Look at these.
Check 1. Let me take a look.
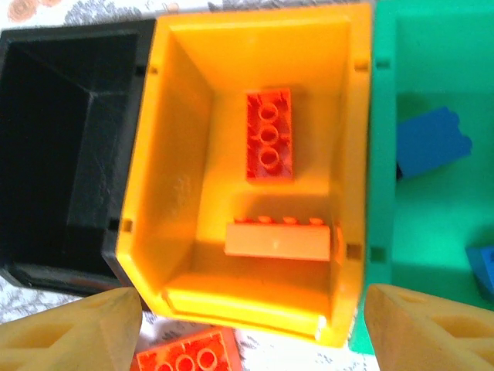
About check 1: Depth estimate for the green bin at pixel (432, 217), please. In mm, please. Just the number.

194

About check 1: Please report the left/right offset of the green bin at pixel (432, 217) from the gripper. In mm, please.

118 right

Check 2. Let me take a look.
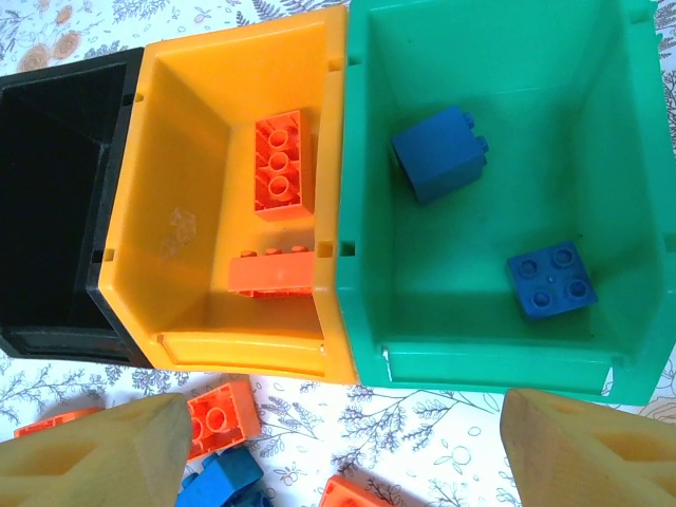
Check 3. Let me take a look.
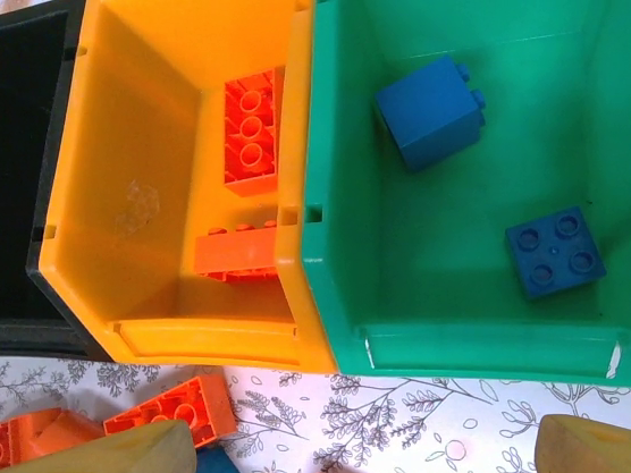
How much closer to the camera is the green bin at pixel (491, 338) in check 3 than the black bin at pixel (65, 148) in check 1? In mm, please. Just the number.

89

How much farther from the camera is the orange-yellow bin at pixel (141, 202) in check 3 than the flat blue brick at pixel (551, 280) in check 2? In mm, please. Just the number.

36

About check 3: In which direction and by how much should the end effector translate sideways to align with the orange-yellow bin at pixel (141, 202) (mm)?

113 left

